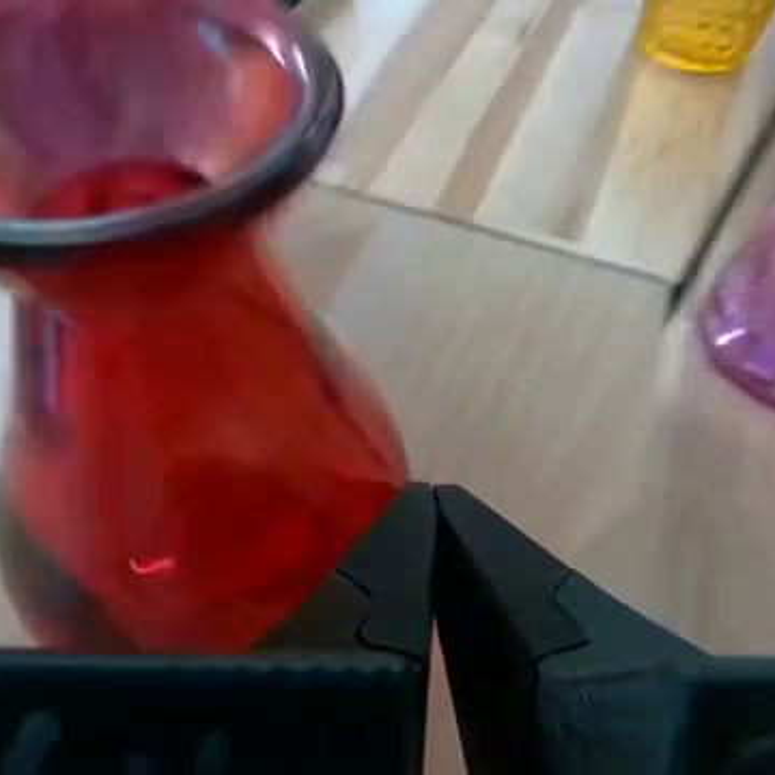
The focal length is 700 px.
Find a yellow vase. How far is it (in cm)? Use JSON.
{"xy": [711, 46], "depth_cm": 34.1}
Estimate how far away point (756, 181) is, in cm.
30.2
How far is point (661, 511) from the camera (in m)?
0.202
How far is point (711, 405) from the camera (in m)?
0.226
